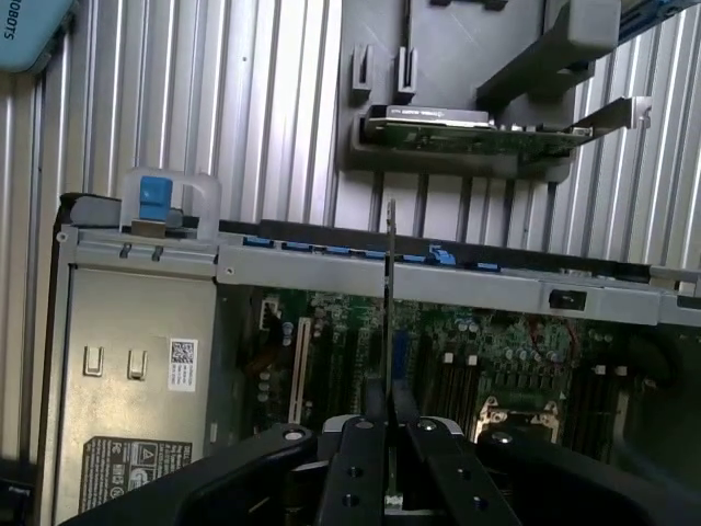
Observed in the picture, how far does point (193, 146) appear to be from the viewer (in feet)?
1.16

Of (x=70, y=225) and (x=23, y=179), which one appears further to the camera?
(x=23, y=179)

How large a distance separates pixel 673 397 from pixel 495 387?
13.5 centimetres

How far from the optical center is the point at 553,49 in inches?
9.78

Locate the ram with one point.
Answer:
[392, 274]

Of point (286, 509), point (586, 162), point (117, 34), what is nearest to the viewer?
point (286, 509)

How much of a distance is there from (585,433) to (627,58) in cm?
34.4

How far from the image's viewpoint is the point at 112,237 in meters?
0.20

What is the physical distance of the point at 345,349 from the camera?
362mm

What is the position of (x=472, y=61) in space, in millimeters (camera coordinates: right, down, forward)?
(105, -175, 364)

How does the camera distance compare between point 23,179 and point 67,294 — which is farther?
point 23,179

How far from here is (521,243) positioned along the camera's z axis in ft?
1.28

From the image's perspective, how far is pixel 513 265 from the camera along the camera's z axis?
1.211ft

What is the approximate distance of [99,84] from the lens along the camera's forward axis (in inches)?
13.51

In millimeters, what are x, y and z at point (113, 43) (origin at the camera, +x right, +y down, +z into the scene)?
(-190, -180, 342)

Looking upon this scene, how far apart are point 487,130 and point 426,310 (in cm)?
15.2

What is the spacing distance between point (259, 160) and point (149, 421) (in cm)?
22.5

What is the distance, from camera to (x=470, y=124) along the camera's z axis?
29.4 cm
